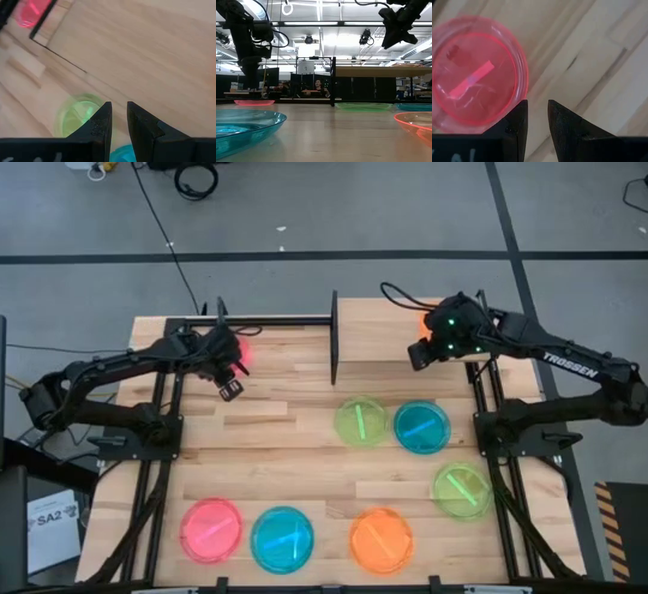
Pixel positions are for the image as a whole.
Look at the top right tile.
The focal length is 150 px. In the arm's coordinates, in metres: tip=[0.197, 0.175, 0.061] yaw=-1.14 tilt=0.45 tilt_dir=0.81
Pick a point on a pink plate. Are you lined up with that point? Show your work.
Pink plate: at (469, 77)
Spot straight below the gripper: (546, 101)
Error right in the picture ≈ -0.099 m
Error up in the picture ≈ 0.031 m
Picture right, in the arm's axes = (cos(yaw), sin(yaw)) = (cos(-1.14), sin(-1.14)) = (0.418, -0.909)
Picture up, in the arm's axes = (-sin(yaw), cos(yaw)) = (0.909, 0.418)
Move = error right × picture right + error up × picture up = -0.099 × (0.418, -0.909) + 0.031 × (0.909, 0.418) = (-0.013, 0.103) m
Target = tip + move = (0.197, 0.175) + (-0.013, 0.103) = (0.184, 0.278) m
Length of the move = √((-0.013)² + 0.103²) = 0.104 m
Lined up (within 0.02 m)? 0.104 ≥ 0.02, so no
